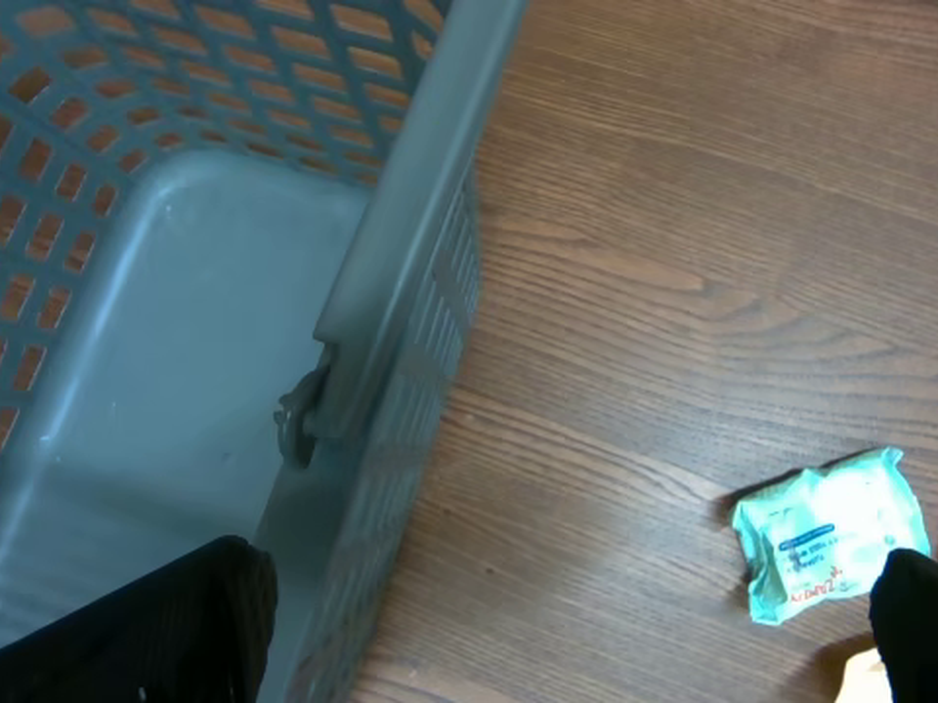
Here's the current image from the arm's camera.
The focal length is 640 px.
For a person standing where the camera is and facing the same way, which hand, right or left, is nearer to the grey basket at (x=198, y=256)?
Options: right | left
left

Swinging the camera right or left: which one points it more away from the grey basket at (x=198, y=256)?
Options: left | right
right

